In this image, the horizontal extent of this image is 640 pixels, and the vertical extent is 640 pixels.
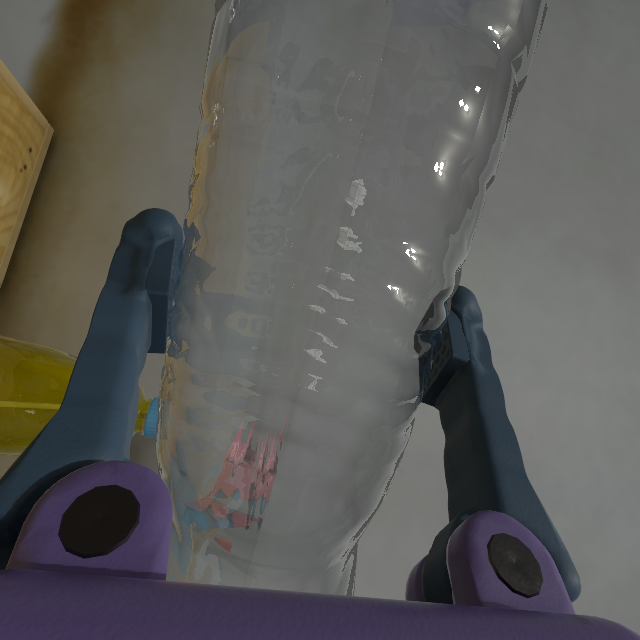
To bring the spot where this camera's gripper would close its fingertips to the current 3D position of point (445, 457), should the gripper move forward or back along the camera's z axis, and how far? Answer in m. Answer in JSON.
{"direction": "back", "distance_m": 0.037}

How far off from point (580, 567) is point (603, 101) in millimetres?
584

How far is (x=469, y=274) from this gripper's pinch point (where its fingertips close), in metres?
0.34

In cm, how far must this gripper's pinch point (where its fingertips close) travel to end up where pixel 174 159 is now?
31.7

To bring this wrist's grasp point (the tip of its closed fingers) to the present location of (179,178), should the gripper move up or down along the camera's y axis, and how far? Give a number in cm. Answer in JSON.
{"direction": "up", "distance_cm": 12.9}

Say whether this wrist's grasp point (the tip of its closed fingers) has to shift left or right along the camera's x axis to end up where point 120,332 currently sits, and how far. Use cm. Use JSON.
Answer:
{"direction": "left", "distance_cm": 4.0}

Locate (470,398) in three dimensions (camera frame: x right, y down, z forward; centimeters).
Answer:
(4.0, 2.1, 9.9)

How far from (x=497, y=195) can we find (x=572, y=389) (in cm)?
24.4

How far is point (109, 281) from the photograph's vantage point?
0.09 m

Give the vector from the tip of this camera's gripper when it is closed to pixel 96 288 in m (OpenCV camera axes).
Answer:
(-0.202, -0.016, 0.208)

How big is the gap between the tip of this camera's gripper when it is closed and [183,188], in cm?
29.8

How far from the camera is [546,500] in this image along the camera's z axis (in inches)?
15.92

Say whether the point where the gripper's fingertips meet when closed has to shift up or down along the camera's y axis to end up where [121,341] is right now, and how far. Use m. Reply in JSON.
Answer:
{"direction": "down", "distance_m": 0.017}

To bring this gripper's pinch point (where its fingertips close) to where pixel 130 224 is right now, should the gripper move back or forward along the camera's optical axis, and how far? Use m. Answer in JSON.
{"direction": "back", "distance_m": 0.026}

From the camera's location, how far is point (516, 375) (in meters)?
0.42

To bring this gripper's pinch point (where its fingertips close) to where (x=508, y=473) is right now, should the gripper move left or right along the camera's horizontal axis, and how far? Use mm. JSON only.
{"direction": "right", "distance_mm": 44}

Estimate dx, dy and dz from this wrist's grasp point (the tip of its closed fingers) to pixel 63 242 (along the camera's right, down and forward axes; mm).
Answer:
(-232, -58, 208)

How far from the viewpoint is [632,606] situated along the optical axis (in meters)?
0.41

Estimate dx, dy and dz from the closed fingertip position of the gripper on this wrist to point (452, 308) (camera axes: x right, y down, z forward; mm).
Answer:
(48, 9, -8)

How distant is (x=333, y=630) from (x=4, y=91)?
39.6 centimetres
